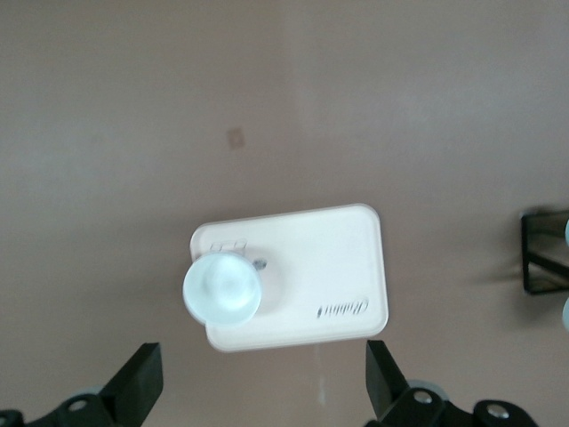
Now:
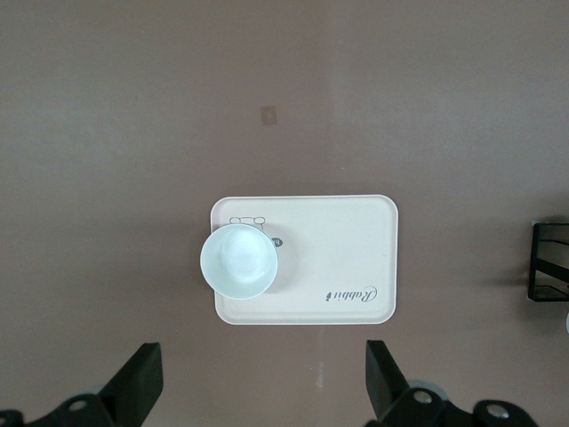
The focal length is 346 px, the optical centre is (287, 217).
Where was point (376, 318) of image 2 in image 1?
[371, 329]
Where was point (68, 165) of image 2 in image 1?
[43, 210]
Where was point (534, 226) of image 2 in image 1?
[522, 219]
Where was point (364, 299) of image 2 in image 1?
[355, 311]
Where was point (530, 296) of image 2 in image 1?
[526, 290]
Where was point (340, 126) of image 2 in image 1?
[309, 140]
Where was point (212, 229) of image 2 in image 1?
[194, 259]
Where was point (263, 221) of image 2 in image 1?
[244, 243]
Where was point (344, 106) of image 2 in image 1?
[311, 119]
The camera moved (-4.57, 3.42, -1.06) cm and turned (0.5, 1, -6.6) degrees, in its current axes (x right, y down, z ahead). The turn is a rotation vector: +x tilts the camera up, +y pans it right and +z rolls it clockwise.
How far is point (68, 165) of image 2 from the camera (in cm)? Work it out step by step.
Same point in image 1: (43, 210)
Lens distortion: small
Without the rotation = (43, 210) rotated by (-0.5, -1, 6.6) degrees = (36, 184)
Shift in x = 36 - 68 = -32 px
Pixels from centre = 36 - 287 = -251 px
Depth = (focal length * move right - pixels from centre * move ahead) / shift = (346 * (-4.57) - (-251) * (-1.06)) / (-32) = (-1581.22 - 266.06) / (-32) = -1847.28 / (-32) = 57.7 cm
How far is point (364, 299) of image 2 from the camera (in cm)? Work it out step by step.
Same point in image 1: (355, 311)
Lens distortion: small
Without the rotation = (355, 311) rotated by (-0.5, -1, 6.6) degrees = (338, 321)
Shift in x = 338 - 364 = -26 px
Pixels from centre = 338 - 287 = 51 px
Depth = (focal length * move right - pixels from centre * move ahead) / shift = (346 * (-4.57) - 51 * (-1.06)) / (-26) = (-1581.22 - (-54.06)) / (-26) = -1527.16 / (-26) = 58.7 cm
